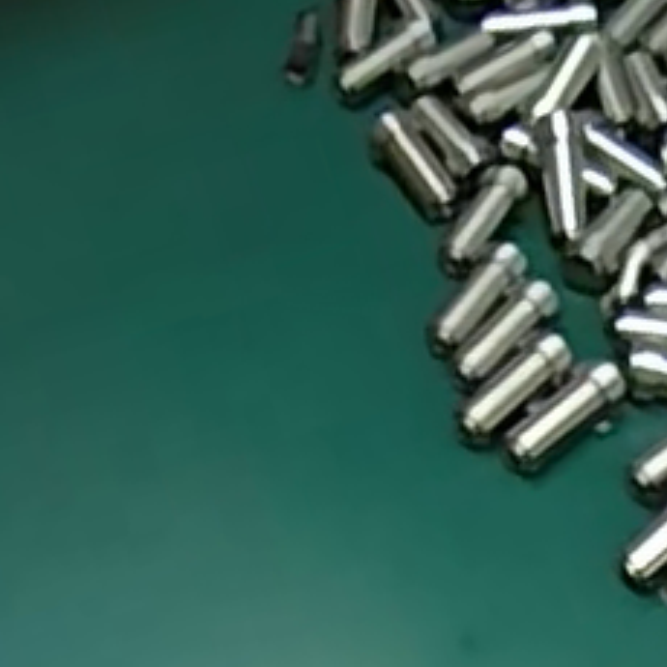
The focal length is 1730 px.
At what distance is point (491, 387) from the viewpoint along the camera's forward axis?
0.335 m

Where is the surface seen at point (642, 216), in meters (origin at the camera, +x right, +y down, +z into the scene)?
(0.066, -0.025, 0.366)

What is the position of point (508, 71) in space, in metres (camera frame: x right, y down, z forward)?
(0.041, -0.061, 0.399)

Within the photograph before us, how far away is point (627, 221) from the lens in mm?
366

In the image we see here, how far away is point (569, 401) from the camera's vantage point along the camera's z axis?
33.2 centimetres

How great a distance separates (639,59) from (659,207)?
0.168 feet

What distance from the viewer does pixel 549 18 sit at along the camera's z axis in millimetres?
409

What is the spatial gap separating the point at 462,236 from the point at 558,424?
0.052 metres

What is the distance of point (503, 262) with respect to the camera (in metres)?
0.357

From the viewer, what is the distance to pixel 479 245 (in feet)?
1.185

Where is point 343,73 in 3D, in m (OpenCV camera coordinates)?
(0.003, -0.061, 0.407)

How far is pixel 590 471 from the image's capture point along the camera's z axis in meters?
0.328

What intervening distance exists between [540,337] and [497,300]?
0.014 meters

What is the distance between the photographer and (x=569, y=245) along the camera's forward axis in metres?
0.361

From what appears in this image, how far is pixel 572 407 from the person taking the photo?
33.2cm
